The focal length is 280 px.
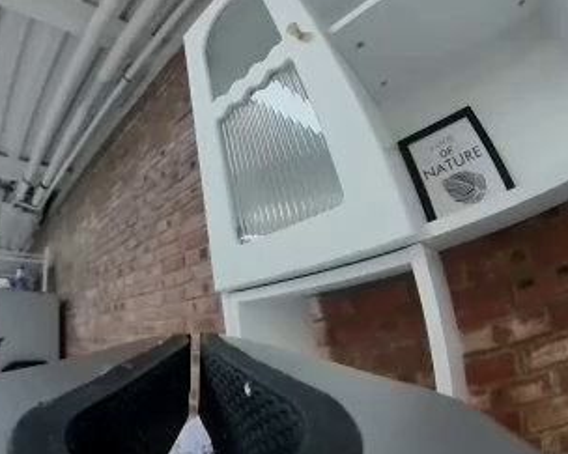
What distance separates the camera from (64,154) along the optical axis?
158.6 centimetres

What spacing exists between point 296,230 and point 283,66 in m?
0.26

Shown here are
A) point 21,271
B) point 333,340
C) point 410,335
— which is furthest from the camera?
point 21,271

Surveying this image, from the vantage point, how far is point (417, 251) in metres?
0.30

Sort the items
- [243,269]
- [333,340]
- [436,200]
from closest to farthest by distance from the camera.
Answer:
[243,269] → [436,200] → [333,340]

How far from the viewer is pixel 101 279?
4.503ft

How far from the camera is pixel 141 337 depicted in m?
1.07

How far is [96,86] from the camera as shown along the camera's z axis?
119.0 cm

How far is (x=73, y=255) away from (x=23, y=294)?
0.49m

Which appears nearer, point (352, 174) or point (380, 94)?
point (352, 174)

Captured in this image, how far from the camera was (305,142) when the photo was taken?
1.257ft

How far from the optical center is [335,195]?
348 mm

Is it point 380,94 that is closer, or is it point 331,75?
point 331,75

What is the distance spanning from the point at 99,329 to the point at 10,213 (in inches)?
93.78

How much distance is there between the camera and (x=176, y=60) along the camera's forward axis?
3.965ft

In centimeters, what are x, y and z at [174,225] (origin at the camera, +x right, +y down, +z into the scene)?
(-41.5, -0.3, 103.5)

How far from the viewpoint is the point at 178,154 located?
3.558 ft

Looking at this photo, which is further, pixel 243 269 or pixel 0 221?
pixel 0 221

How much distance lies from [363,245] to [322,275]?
6.9 cm

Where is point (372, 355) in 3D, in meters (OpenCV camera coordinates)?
(0.192, 0.265, 0.593)

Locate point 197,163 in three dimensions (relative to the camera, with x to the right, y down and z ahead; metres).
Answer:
(-0.316, -0.237, 1.001)

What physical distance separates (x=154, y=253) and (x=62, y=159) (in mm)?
1357

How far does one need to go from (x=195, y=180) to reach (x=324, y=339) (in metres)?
0.69
